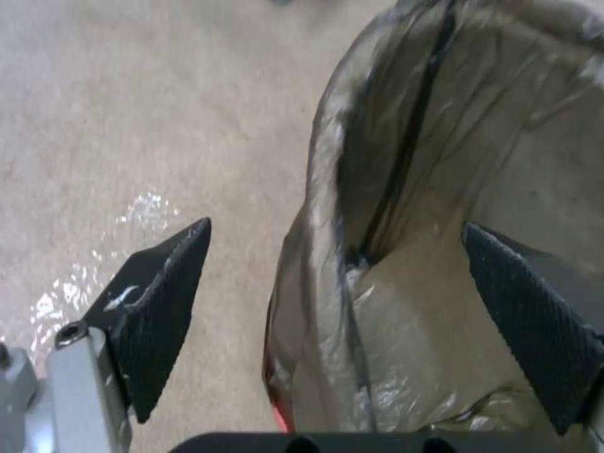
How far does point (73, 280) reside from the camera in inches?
11.05

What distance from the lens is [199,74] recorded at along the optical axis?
40.4 cm

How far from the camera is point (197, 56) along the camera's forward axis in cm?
41.5

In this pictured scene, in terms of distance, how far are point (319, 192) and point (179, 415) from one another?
0.221 meters

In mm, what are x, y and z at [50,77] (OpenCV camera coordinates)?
(-286, -131, 347)

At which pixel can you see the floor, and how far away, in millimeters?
[126,113], 356 millimeters

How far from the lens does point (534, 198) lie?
22.1 centimetres

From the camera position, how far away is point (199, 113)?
0.383m

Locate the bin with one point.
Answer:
[390, 302]

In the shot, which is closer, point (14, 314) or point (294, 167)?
point (14, 314)

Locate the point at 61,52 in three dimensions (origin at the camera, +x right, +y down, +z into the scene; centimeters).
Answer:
(-28.5, -16.0, 36.3)

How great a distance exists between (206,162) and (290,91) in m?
0.149

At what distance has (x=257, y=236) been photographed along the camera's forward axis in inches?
13.53

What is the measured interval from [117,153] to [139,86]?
0.259 feet

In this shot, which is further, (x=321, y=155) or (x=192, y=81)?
(x=192, y=81)

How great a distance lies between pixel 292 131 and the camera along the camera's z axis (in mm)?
410

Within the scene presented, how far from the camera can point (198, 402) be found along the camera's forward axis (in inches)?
10.70

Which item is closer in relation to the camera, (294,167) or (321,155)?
(321,155)

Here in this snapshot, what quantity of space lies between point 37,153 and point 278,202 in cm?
25.2
